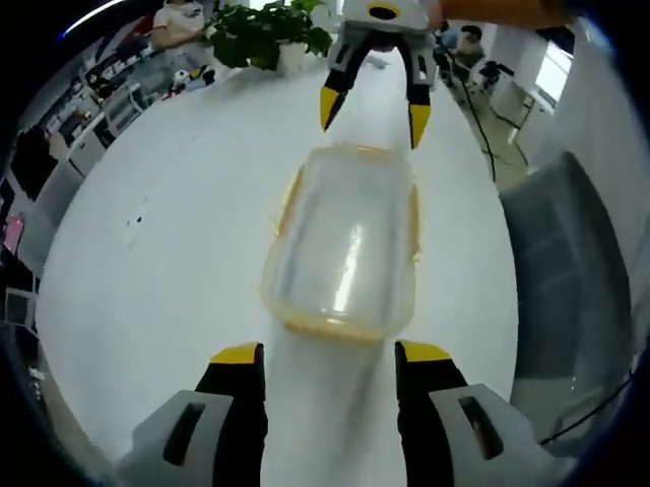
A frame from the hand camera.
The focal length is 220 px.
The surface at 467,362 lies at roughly 0.177 meters from the camera.
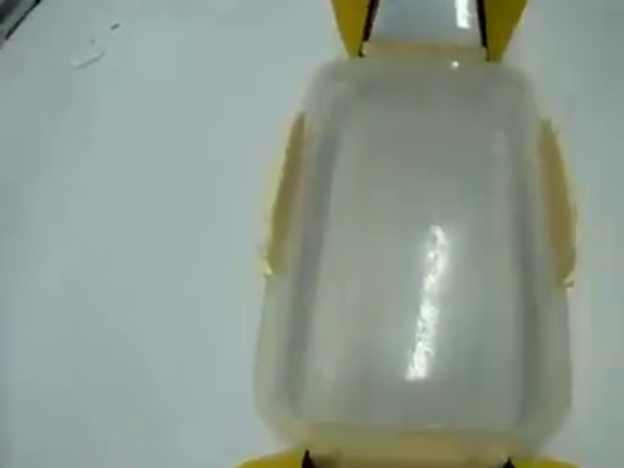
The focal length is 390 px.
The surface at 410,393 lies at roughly 0.120 meters from the camera.
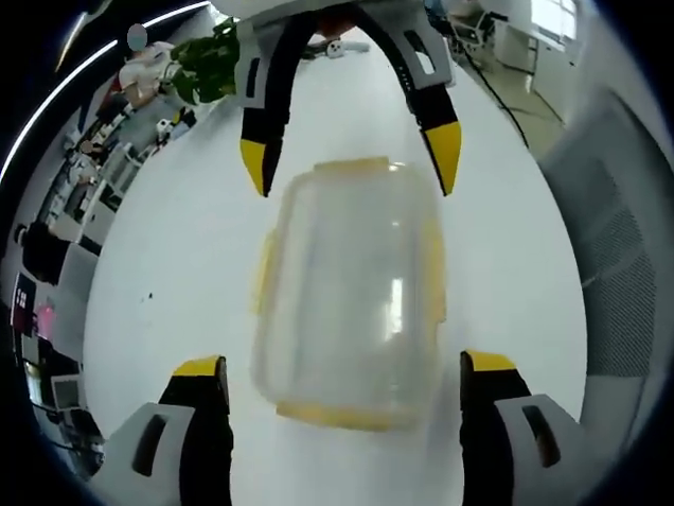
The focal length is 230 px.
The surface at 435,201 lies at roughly 0.216 meters from the camera.
